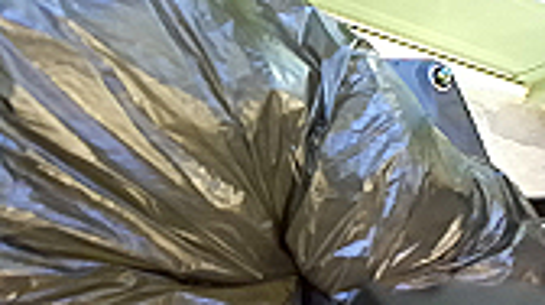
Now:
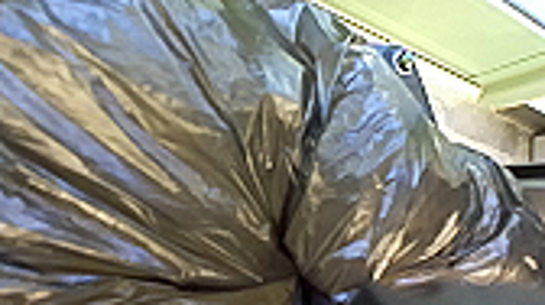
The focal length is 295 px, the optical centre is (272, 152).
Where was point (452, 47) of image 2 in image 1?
[488, 46]
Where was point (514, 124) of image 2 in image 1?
out of view
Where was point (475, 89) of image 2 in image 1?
[521, 88]
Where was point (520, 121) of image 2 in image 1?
out of view
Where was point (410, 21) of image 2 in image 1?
[438, 24]
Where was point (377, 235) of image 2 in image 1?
moved
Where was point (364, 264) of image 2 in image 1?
moved
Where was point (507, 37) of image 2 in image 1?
out of view
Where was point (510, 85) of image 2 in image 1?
out of view
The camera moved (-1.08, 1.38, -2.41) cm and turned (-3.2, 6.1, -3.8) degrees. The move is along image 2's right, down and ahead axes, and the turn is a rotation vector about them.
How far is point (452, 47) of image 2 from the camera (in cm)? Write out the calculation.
Match in image 1: (488, 46)
Lens distortion: small
Without the rotation = (488, 46) rotated by (3.2, -6.1, 3.8) degrees = (453, 48)
Shift in x = 453 - 452 = 1 px, too small to triangulate
Estimated depth ≈ 93.5 cm
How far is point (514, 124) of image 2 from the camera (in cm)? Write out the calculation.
Match in image 1: out of view, so can't triangulate
Estimated depth ≈ 107.4 cm
